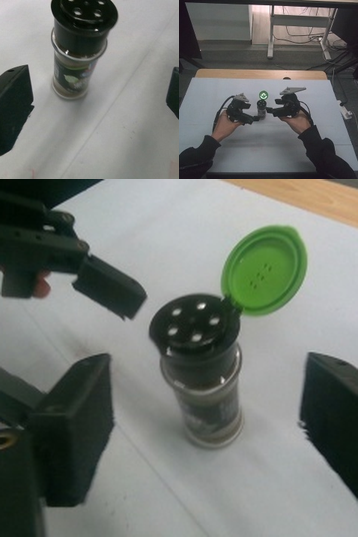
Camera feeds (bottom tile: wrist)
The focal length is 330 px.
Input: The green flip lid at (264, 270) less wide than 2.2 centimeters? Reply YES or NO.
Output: NO
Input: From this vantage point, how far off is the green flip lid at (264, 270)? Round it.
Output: Close to 14 centimeters.
